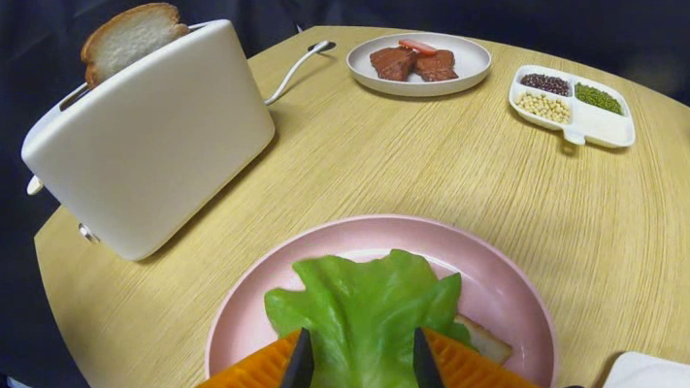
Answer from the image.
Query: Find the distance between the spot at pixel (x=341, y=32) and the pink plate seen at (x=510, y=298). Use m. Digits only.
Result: 0.664
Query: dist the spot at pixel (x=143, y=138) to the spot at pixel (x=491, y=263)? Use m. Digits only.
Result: 0.260
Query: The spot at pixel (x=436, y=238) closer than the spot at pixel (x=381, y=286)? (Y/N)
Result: N
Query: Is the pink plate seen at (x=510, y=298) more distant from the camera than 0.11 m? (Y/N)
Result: Y
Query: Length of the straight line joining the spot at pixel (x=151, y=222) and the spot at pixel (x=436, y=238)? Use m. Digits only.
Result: 0.231
